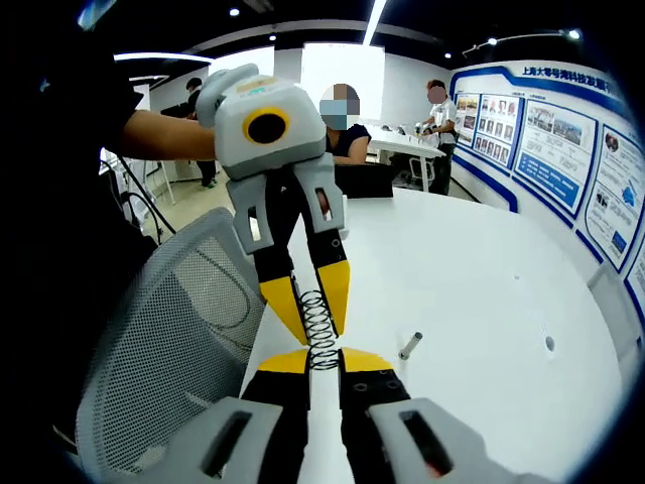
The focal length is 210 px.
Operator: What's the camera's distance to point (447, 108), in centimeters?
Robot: Roughly 183.5 cm.
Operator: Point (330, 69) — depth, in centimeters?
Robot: Roughly 327.6 cm.
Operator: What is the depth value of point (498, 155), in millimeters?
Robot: Roughly 2093 mm.
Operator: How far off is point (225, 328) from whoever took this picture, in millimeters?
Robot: Roughly 303 mm.
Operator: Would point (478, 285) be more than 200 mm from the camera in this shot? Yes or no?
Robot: Yes.
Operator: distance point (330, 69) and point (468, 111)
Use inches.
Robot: Roughly 114.1 in.
